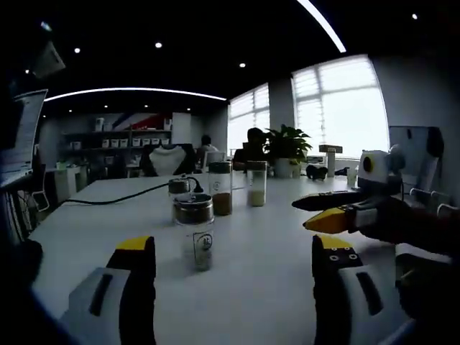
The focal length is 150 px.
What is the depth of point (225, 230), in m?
0.263
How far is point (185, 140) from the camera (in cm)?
493.1
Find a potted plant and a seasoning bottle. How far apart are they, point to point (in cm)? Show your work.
Potted plant: at (284, 146), depth ≈ 95.7 cm
Seasoning bottle: at (219, 169), depth ≈ 32.5 cm
Difference in the image plane ≈ 39.7 cm
Depth difference = 95.7 - 32.5 = 63.2 cm
Total distance = √(difference in the image plane² + depth difference²) = √(39.7² + 63.2²) = 74.6 cm
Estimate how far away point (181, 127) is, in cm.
486.2
